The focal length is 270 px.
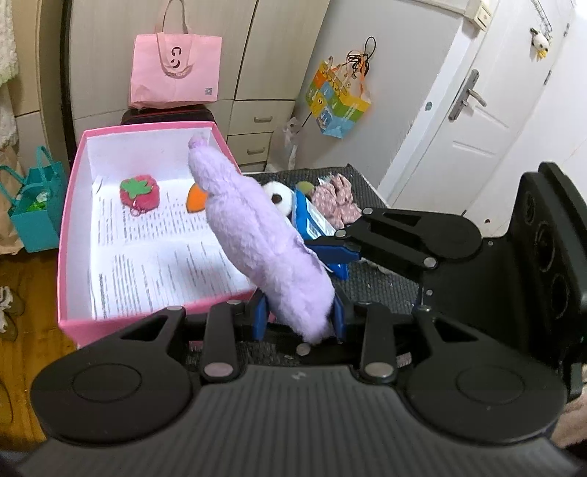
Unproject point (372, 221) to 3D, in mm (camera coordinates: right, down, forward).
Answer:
(50, -4, 174)

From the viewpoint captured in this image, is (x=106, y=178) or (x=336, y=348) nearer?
(x=336, y=348)

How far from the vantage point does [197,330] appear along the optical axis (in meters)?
0.090

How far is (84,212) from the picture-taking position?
0.271 m

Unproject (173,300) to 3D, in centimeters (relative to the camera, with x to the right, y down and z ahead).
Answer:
(-14.0, 8.4, 28.3)

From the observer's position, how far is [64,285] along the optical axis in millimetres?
164

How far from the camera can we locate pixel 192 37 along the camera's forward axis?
72.2cm

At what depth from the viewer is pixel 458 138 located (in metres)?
0.933

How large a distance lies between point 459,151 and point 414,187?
0.270 metres

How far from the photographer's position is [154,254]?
12.44 inches

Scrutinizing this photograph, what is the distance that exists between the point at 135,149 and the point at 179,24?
720 millimetres

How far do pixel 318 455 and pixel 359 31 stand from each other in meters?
1.203

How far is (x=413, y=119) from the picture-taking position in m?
0.784

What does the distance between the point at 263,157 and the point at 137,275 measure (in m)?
1.245

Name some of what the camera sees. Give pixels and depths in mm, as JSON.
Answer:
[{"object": "pink box", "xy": [69, 220], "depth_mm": 206}, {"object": "tabletop", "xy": [378, 290], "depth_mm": 392}, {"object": "purple plush", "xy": [264, 242], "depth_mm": 121}]

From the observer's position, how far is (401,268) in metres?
0.151

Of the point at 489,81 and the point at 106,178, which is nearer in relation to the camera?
the point at 106,178

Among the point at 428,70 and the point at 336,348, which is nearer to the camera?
the point at 336,348
